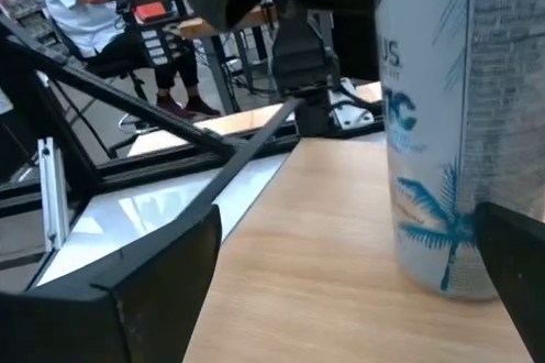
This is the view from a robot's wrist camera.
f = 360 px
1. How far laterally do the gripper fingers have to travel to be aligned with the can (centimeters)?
right by 2.8
